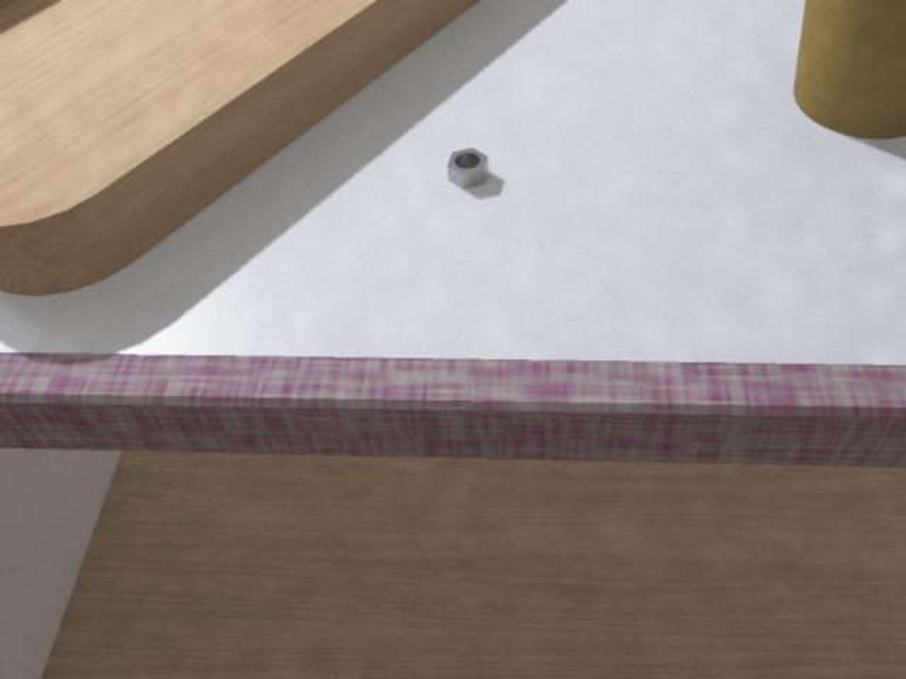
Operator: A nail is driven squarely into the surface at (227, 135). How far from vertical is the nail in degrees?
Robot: 90
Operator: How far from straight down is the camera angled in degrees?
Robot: 39
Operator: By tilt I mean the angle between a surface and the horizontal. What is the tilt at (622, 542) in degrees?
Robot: 0
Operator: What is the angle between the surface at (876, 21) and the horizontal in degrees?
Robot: 83
